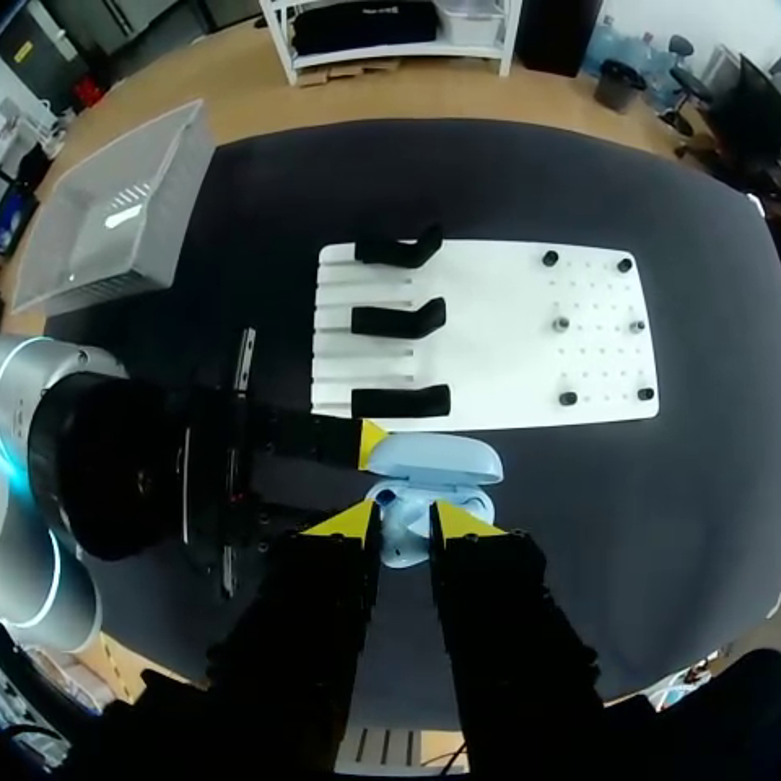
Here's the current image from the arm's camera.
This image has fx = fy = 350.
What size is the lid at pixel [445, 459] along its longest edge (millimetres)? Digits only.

46

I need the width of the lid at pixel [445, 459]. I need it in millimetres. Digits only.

18

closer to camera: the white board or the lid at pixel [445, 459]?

lid

